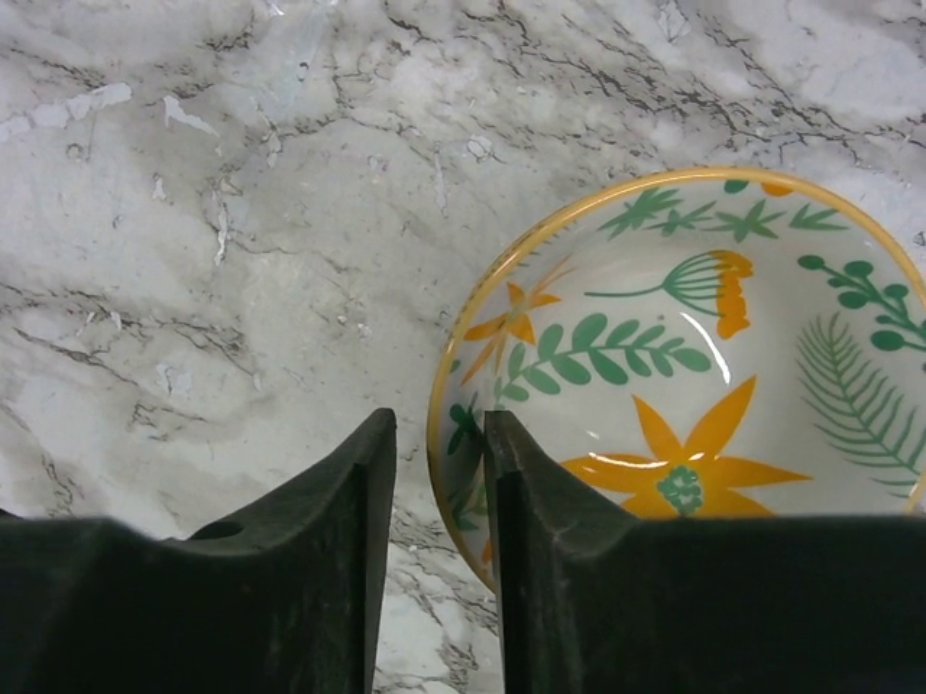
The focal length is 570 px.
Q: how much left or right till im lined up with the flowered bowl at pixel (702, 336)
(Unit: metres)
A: Right 0.078 metres.
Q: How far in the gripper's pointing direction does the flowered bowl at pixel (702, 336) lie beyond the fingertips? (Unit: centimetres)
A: Approx. 2.9 centimetres.
